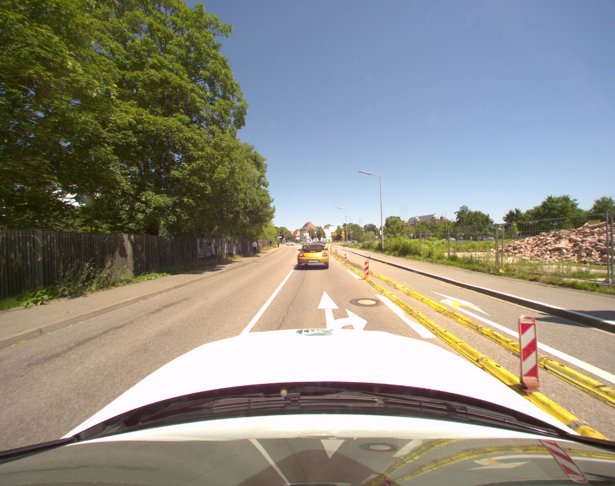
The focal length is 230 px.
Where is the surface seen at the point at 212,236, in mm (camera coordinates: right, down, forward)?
(-8051, -383, 18720)

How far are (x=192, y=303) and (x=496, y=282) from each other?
9627 millimetres

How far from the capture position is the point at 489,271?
9.58 meters

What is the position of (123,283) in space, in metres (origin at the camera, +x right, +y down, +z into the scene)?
(-6.99, 1.53, 8.52)

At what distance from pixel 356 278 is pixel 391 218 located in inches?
1361

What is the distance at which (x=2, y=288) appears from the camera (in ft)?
19.1

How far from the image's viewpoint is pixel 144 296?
22.7ft

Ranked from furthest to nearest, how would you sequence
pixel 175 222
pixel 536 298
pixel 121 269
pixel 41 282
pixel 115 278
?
pixel 175 222 → pixel 121 269 → pixel 115 278 → pixel 41 282 → pixel 536 298

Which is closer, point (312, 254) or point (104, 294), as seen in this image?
point (104, 294)

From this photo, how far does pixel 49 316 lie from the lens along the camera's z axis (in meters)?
5.12

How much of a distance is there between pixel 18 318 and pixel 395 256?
66.6 feet

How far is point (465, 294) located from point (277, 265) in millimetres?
11651

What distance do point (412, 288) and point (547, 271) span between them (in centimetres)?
524

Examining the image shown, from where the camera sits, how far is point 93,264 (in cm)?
822

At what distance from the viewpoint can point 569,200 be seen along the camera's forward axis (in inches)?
2738

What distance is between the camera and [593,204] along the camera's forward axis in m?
66.3

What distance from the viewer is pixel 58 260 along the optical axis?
7.13 m

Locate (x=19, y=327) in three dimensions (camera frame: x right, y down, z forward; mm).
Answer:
(-5685, 1637, 4472)

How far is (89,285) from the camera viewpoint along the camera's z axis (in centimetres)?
793

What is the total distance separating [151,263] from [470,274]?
567 inches

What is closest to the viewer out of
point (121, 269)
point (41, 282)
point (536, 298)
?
point (536, 298)

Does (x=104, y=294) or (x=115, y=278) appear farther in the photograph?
(x=115, y=278)

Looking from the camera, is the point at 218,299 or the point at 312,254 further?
the point at 312,254
